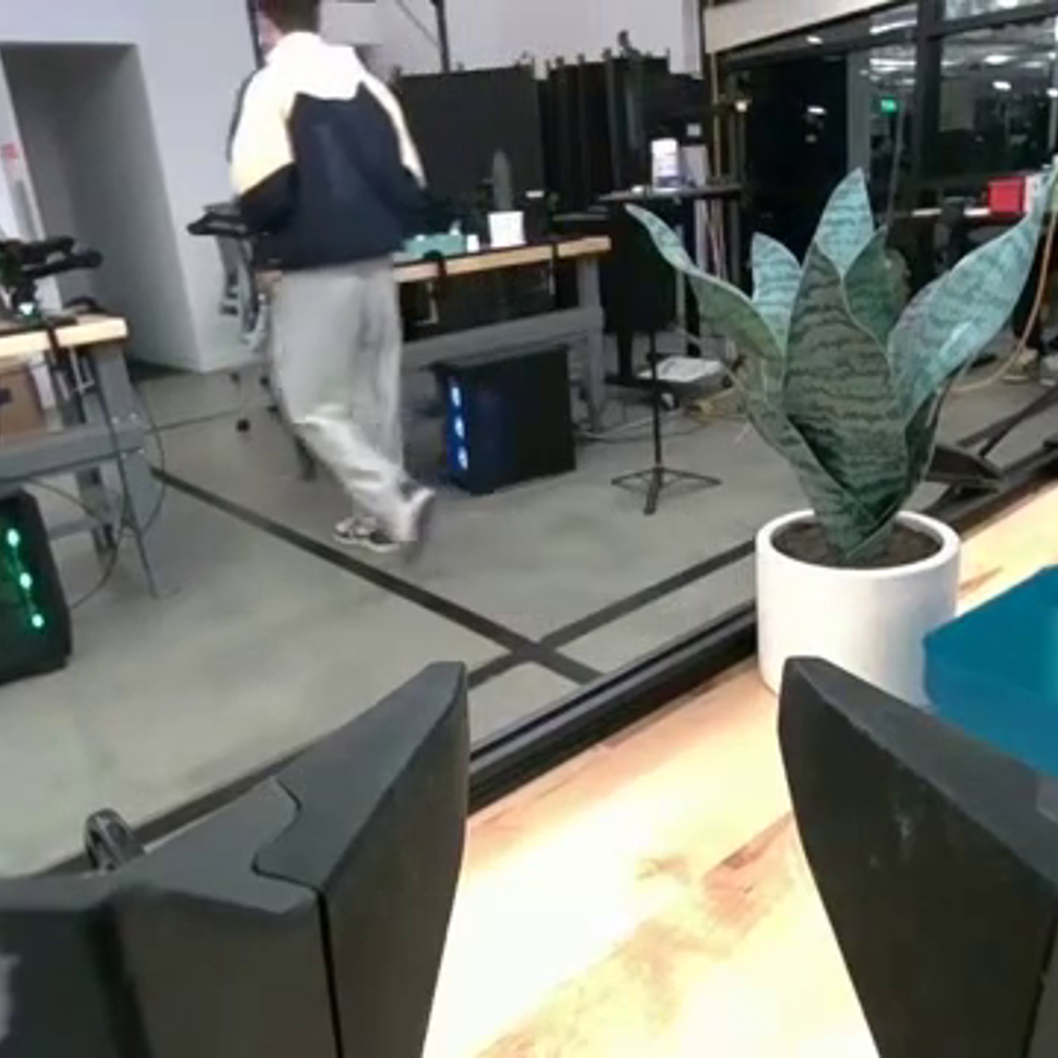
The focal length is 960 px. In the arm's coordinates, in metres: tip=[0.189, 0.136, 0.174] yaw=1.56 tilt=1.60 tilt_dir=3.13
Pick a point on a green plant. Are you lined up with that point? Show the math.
Green plant: at (850, 365)
Going straight down, the gripper lands: below the picture
Gap right in the picture: about 0.110 m
Gap up in the picture: about 0.287 m
Picture right, in the arm's axes = (cos(yaw), sin(yaw)) = (cos(1.56), sin(1.56)) = (0.011, 1.000)
Picture up, in the arm's axes = (-sin(yaw), cos(yaw)) = (-1.000, 0.011)
Move = gap right * picture right + gap up * picture up = 0.110 * (0.011, 1.000) + 0.287 * (-1.000, 0.011) = (-0.286, 0.113) m
Goal = tip + move = (0.189, 0.136) + (-0.286, 0.113) = (-0.097, 0.249) m
Length of the move = sqrt((-0.286)^2 + 0.113^2) = 0.308 m
Lined up (within 0.02 m)? 0.308 >= 0.02, so no
